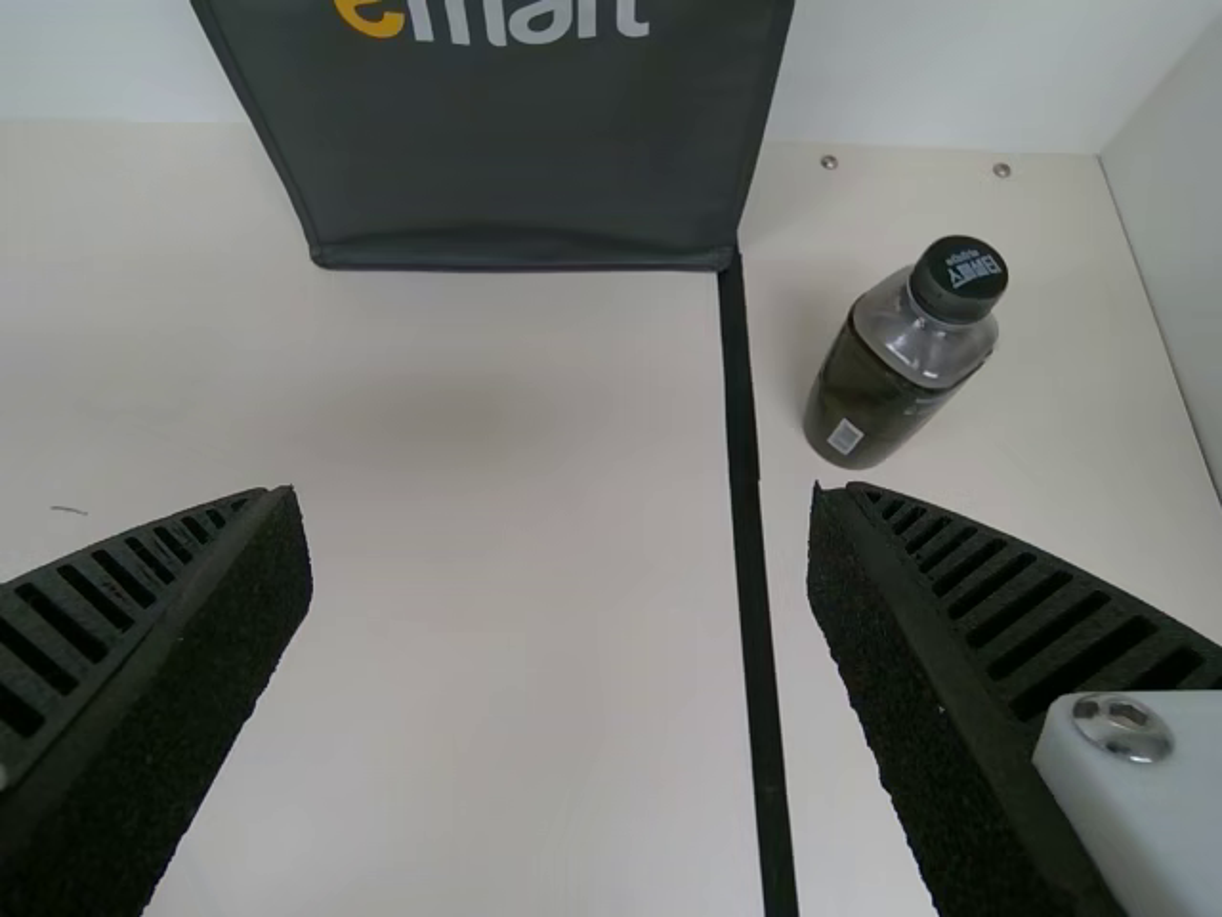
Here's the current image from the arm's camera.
In the real world, how wide is the bottle?
[A] 5.1 inches
[B] 2.7 inches
[C] 1.4 inches
=> B
i need the depth for the bottle
[A] 14.5 inches
[B] 8.3 inches
[C] 25.2 inches
[D] 43.8 inches
=> A
